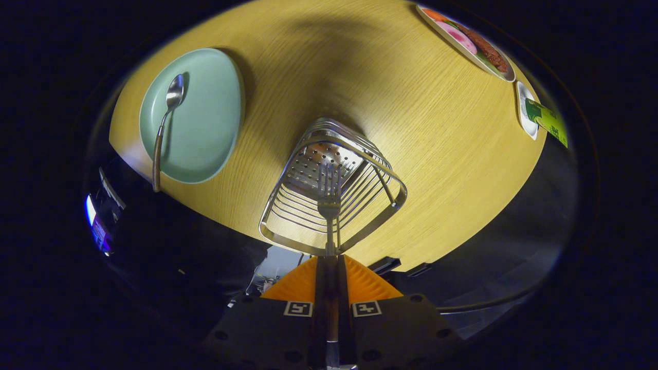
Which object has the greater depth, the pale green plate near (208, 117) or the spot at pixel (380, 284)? pale green plate near (208, 117)
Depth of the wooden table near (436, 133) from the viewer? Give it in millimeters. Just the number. 165
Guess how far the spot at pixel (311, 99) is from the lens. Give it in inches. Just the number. 5.8
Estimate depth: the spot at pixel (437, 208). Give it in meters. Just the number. 0.237
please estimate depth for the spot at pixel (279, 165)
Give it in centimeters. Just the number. 19.3
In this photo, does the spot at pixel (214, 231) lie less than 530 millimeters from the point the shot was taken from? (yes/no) Yes.
